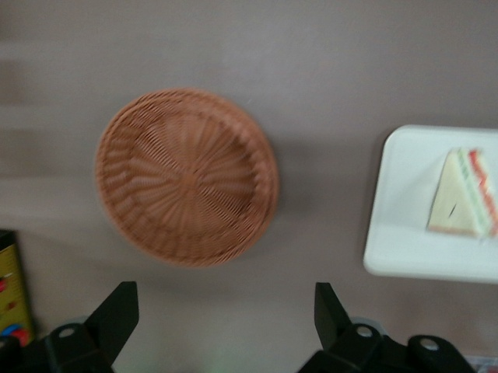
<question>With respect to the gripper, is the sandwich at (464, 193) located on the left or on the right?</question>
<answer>right</answer>
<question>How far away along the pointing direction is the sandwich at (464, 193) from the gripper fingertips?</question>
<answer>about 29.2 centimetres</answer>
